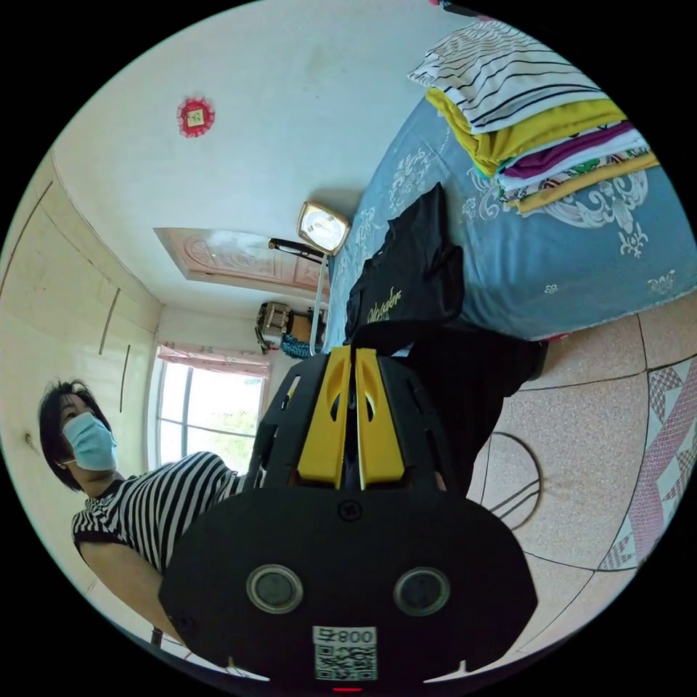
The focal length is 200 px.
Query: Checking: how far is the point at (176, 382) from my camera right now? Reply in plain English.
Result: The camera is 3.35 m from the point at (176, 382).
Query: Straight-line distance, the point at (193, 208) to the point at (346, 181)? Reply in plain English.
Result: I get 1.40 m.
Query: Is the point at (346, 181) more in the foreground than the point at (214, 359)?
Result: yes
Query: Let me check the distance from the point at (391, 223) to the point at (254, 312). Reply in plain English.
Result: Close to 3.51 m.
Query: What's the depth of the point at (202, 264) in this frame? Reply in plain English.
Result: Approximately 2.24 m.
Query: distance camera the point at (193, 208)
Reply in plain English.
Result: That's 1.20 m.
